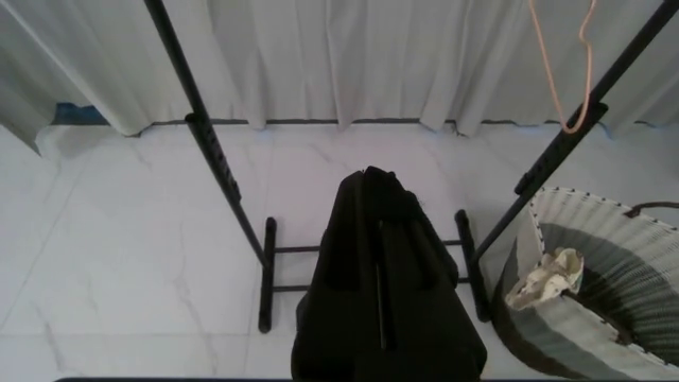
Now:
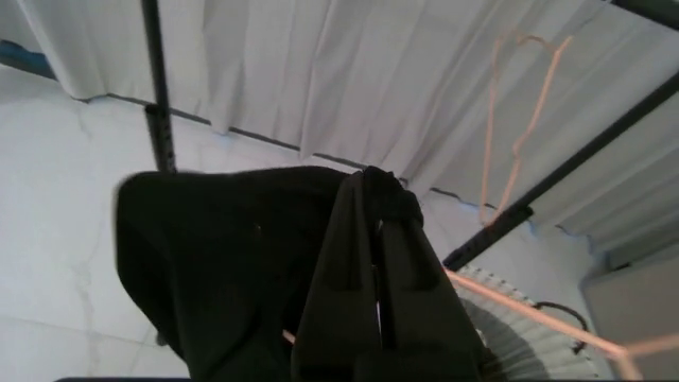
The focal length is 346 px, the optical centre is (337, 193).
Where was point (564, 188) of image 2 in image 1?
[638, 75]
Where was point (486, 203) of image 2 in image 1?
[547, 119]
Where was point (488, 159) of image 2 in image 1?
[538, 71]
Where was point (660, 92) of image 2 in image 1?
out of view
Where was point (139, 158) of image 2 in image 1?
[196, 171]
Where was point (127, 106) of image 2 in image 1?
[172, 129]
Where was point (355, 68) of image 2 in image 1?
[370, 20]
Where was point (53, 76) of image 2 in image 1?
[106, 122]
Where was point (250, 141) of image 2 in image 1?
[289, 127]
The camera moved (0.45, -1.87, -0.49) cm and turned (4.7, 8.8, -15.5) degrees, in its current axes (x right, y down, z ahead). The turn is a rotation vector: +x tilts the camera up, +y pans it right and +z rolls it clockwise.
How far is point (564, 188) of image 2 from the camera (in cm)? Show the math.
In image 1: (638, 75)
Lens distortion: small
With the camera's turn undone = (638, 75) rotated by (-4.7, -8.8, 15.5) degrees = (566, 184)
Parallax in y = 184 - 188 = -4 px, too small to triangulate
Depth ≈ 148.9 cm
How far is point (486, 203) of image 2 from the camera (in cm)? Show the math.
In image 1: (547, 119)
Lens distortion: small
With the camera's turn undone = (547, 119) rotated by (-4.7, -8.8, 15.5) degrees = (486, 199)
Parallax in y = 199 - 203 = -4 px, too small to triangulate
Depth ≈ 170.2 cm
